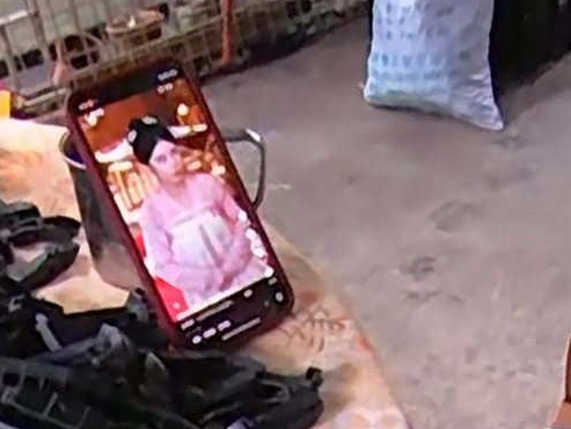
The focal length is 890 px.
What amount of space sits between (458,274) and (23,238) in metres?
1.320

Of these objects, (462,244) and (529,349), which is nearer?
(529,349)

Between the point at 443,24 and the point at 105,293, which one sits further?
the point at 443,24

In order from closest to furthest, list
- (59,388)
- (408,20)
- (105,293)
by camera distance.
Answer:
(59,388)
(105,293)
(408,20)

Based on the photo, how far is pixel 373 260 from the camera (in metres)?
1.801

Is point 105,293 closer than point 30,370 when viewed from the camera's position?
No

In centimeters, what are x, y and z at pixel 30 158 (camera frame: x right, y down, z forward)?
(-20.4, -4.5, 70.3)

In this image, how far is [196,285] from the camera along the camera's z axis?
1.588 ft

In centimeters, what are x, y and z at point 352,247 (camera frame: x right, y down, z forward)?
(13.6, 6.8, 181.4)

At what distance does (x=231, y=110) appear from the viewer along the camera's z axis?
2080mm

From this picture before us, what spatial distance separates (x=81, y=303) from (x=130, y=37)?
1733mm

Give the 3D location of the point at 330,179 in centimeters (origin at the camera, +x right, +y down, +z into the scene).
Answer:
(9.5, -7.4, 188.6)

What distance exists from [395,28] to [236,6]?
502mm

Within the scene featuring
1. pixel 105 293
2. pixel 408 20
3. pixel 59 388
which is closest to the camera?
pixel 59 388

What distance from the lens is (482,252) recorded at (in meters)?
1.830

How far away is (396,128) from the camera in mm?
2102

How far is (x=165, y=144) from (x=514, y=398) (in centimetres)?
117.1

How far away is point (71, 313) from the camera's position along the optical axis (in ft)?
1.635

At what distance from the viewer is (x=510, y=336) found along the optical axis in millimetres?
1665

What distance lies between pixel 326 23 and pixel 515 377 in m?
1.195

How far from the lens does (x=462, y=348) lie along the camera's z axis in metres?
1.614

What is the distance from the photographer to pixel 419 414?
1445 millimetres

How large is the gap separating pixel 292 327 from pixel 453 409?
1.033 metres
